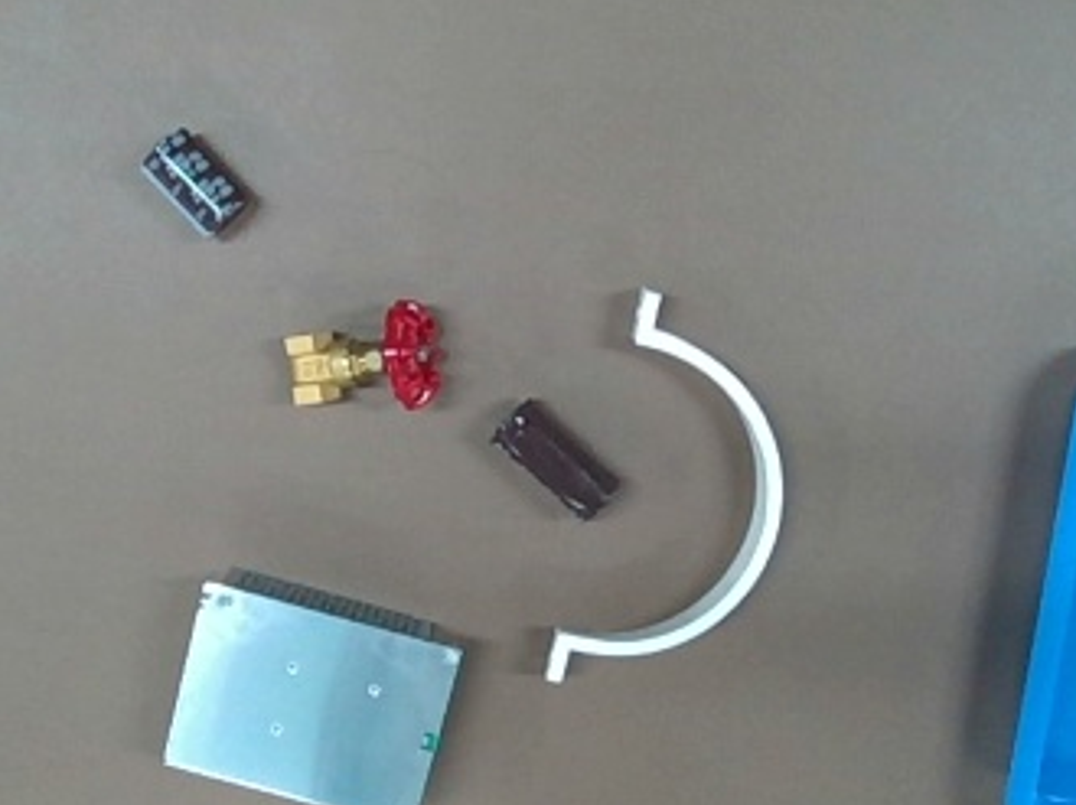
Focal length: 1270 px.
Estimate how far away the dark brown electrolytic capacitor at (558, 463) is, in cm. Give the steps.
Real size ≈ 6.4 cm
Opposite edges: (510, 415), (602, 507)
Size in the image = √((602 − 510)² + (507 − 415)²) = 130 px
Distance from the camera = focal length × real size / size in the image = 1270 × 6.4 / 130 = 62.5 cm
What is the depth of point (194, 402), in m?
0.640
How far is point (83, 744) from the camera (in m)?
0.671
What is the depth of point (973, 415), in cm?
62.0
